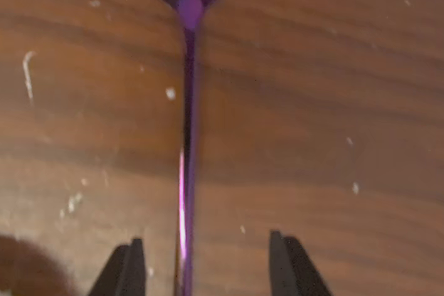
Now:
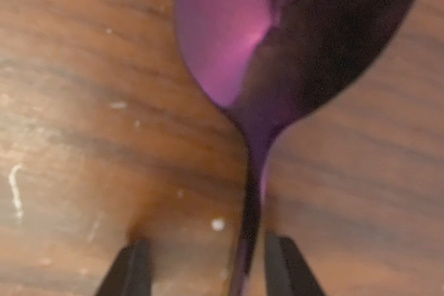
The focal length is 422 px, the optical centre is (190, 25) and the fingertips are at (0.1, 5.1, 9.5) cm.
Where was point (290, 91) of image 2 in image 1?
out of view
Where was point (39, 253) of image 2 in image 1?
[44, 130]
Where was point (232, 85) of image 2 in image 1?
out of view
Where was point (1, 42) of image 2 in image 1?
out of view
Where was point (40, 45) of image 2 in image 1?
out of view
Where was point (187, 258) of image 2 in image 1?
[152, 126]
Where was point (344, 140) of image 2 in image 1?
[249, 19]
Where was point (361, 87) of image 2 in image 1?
out of view
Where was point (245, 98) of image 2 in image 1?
out of view
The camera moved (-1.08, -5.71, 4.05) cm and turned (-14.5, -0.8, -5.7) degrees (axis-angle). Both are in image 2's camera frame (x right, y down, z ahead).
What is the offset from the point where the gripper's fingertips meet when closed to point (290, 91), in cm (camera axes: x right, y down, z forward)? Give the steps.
Match in image 1: out of view, so can't triangulate
Estimated depth ≈ 7.9 cm
Right of the camera = (x - centre x) × depth / focal length = (290 - 190) × 7.9 / 422 = 1.9 cm
Down from the camera = (y - centre y) × depth / focal length = (91 - 25) × 7.9 / 422 = 1.2 cm
Offset = (right, down, depth) - fingertips = (1.9, 1.2, 7.9) - (0.1, 5.1, 9.5) = (1.8, -3.9, -1.6) cm
Between the fingers? no
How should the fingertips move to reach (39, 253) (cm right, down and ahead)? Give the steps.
Match in image 1: (44, 130)
Lens distortion: small
With the camera's turn undone = (44, 130) rotated by (14.5, 0.8, 5.7) degrees = (50, 7)
Shift in y = 7 - 253 = -246 px
Pixels from centre = 7 - 25 = -18 px
Depth = (focal length × move down - pixels from centre × move ahead) / shift = (422 × (-5.71) - (-18) × 4.05) / (-246) = (-2409.62 - (-72.9)) / (-246) = -2336.72 / (-246) = 9.5 cm
Right of the camera ≈ -3.4 cm
Down from the camera ≈ 4.8 cm
Offset = (right, down, depth) - fingertips = (-3.4, 4.8, 9.5) - (0.1, 5.1, 9.5) = (-3.5, -0.3, 0.0) cm
Between the fingers? maybe
